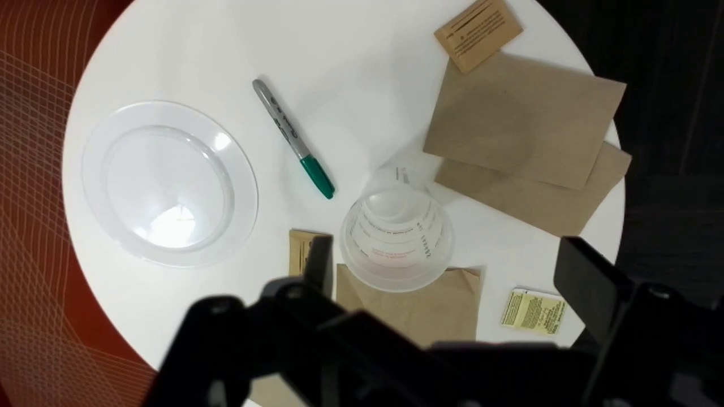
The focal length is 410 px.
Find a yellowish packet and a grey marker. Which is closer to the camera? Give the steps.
Yellowish packet: pixel (534, 310), depth ≈ 47.1 cm
Grey marker: pixel (283, 124), depth ≈ 40.2 cm
Comparison: 40.2 < 47.1
Closer to the camera: grey marker
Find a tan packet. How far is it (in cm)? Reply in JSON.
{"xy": [479, 34], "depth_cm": 36.8}
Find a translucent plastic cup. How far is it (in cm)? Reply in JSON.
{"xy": [396, 243], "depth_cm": 40.4}
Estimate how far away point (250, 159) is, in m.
0.425
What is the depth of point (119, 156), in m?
0.429
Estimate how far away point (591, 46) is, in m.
1.033
